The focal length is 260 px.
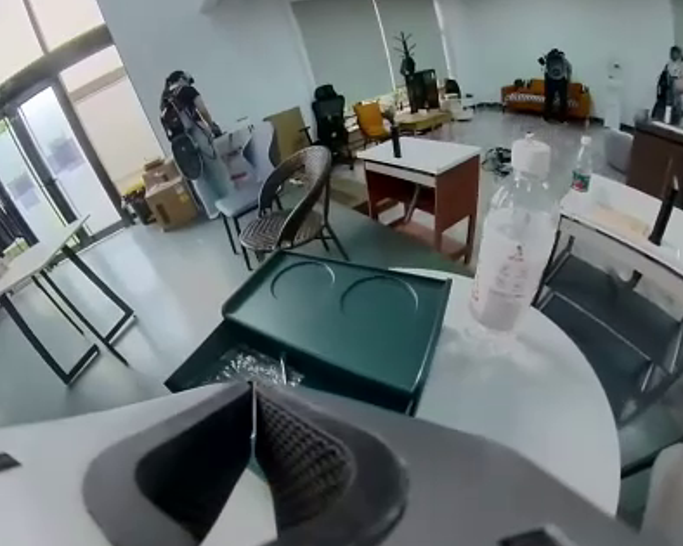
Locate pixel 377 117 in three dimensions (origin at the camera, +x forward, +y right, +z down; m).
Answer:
(3.394, 0.585, -2.115)

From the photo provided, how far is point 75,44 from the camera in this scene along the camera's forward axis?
1465 millimetres

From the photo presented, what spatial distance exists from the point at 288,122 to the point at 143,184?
2261 mm

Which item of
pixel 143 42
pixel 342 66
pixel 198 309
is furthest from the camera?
pixel 342 66

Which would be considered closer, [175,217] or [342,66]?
[175,217]

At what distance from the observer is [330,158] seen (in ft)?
3.36

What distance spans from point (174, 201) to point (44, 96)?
8.494 ft

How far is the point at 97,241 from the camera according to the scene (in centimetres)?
280.6

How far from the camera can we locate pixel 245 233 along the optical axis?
127.3cm

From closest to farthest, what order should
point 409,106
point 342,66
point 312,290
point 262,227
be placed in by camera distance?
1. point 312,290
2. point 262,227
3. point 342,66
4. point 409,106

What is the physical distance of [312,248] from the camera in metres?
1.78

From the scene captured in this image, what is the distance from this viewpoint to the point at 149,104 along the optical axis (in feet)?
7.71

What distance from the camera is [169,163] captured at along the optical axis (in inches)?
99.46

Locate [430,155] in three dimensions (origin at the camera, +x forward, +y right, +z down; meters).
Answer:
(1.385, 0.506, -0.619)

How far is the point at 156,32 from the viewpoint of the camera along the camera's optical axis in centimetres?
191.8

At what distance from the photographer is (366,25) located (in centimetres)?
337.4

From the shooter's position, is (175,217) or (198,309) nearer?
(198,309)

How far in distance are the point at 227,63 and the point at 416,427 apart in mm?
3994

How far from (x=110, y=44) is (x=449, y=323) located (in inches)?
173.30

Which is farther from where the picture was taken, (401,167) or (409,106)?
(409,106)

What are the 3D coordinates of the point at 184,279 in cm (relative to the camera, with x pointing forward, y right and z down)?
(180.2, -121.0, 6.8)

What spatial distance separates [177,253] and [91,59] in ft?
10.08

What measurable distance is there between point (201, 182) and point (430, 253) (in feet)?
7.27
